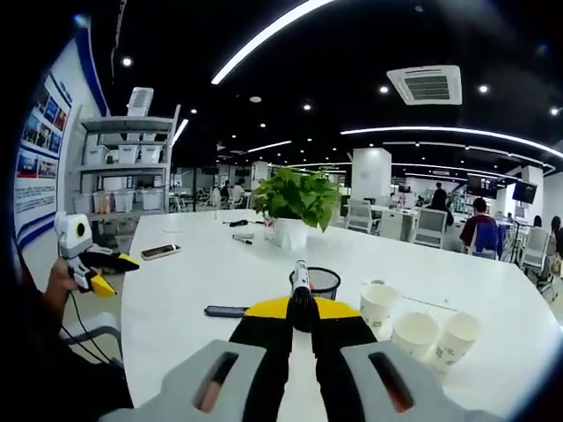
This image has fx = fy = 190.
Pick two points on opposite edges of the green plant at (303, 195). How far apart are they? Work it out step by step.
Physical size ≈ 30.9 cm
Opposite edges: (260, 183), (334, 204)
Size in pixels = √((334 − 260)² + (204 − 183)²) = 77 px
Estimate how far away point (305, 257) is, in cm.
62.0
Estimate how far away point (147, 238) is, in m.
0.63
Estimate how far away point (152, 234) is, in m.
0.71
